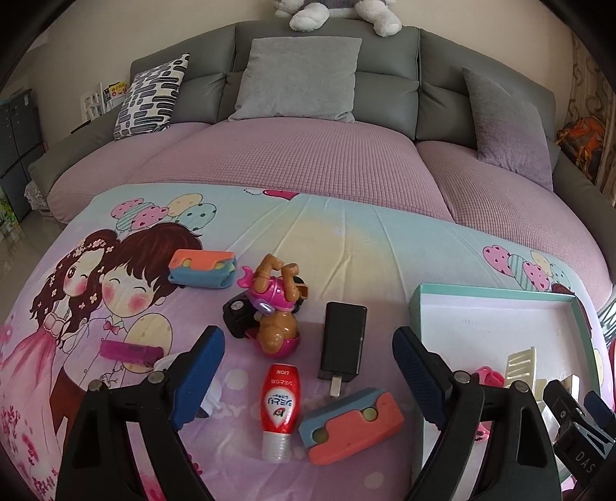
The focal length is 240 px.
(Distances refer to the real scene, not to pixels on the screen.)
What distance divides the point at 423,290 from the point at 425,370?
0.423 feet

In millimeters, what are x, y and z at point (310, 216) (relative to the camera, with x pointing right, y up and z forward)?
(4, 60, 291)

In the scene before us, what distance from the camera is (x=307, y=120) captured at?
602 mm

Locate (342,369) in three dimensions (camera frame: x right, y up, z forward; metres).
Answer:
(0.023, -0.067, 0.141)

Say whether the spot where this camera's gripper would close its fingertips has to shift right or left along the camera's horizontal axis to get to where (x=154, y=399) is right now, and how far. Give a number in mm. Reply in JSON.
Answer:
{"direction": "left", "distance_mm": 51}

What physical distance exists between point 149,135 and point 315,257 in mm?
924

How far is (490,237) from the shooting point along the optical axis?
28.3cm

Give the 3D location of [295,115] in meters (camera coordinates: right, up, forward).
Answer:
(-0.033, 0.457, 0.615)

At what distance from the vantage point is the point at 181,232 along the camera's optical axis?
26.8cm

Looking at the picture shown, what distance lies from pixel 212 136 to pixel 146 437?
67.3cm

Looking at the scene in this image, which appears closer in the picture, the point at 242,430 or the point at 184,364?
the point at 184,364

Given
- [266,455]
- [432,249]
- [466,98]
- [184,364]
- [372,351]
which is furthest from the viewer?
[466,98]

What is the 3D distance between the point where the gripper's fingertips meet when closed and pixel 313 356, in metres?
0.063

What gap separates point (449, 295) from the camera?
0.193m

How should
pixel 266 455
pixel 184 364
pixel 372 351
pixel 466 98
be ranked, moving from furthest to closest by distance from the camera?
pixel 466 98, pixel 372 351, pixel 266 455, pixel 184 364

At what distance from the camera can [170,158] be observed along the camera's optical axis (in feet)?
1.523

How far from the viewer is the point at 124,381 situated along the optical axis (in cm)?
14.7

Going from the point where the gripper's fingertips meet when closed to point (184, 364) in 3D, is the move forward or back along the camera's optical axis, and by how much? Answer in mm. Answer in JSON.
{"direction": "back", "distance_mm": 52}

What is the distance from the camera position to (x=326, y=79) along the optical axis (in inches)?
22.13

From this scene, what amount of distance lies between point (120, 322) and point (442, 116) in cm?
99.9

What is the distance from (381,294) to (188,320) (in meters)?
0.184

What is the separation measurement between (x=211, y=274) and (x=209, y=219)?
0.363 feet

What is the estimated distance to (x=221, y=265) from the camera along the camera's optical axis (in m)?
0.216

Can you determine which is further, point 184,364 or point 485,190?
point 485,190

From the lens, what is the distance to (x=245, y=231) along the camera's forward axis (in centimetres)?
27.2

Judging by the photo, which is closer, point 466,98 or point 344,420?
point 344,420

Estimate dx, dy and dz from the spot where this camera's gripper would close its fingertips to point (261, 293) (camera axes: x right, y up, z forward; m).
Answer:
(-0.030, 0.016, 0.026)
